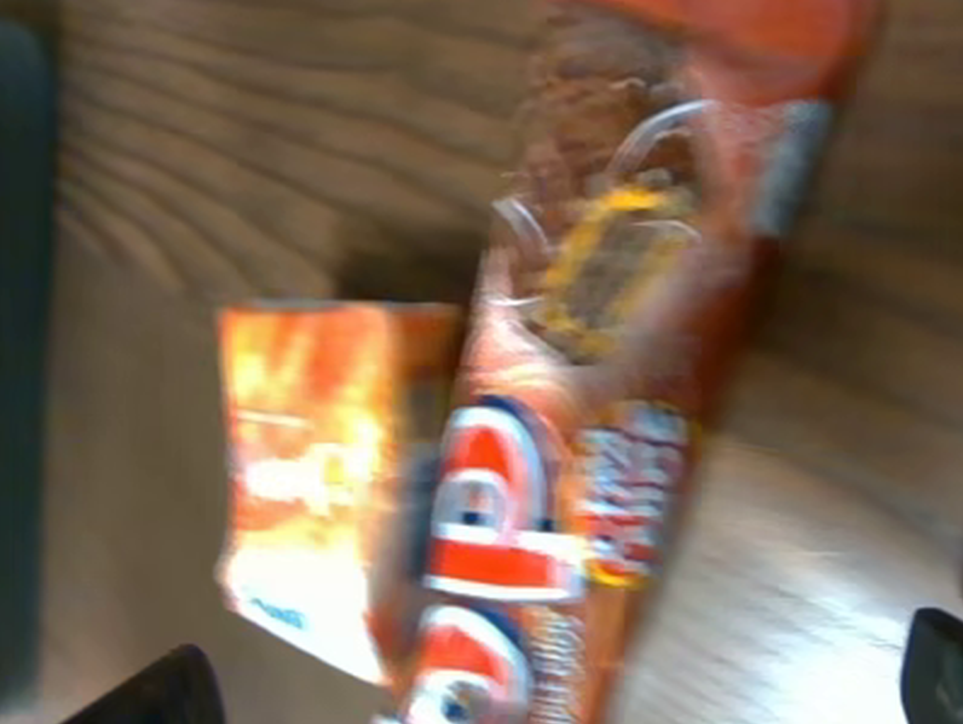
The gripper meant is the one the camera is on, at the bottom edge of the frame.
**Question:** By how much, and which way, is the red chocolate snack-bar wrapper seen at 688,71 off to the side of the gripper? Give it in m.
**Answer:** Right: 0.022 metres.

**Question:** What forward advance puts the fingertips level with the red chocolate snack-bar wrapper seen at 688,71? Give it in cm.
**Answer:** 5.4 centimetres.

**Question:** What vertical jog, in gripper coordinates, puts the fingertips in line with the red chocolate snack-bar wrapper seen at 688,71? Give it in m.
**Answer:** Up: 0.069 metres.

